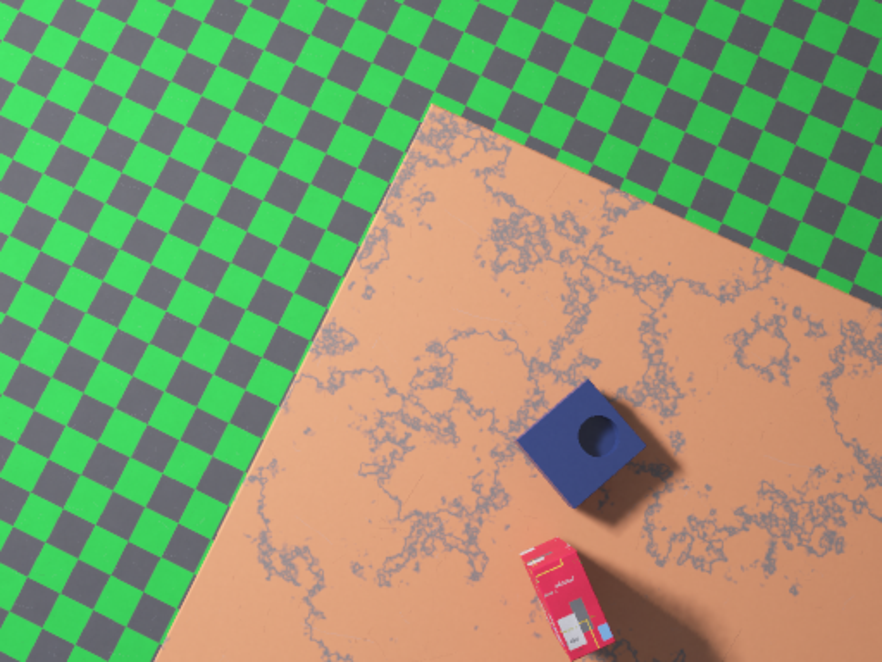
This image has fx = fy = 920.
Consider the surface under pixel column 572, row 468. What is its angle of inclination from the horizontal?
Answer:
about 0 deg
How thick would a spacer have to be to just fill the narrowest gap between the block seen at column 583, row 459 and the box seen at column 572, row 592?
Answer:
about 0.025 m
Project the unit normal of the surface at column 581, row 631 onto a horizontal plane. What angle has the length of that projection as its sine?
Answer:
about 0 deg
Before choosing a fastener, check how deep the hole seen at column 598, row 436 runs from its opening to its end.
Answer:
about 0.017 m
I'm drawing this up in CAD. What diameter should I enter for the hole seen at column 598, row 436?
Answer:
about 0.031 m
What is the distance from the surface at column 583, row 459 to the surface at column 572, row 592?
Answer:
about 0.113 m
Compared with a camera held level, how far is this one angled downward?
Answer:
about 82 deg
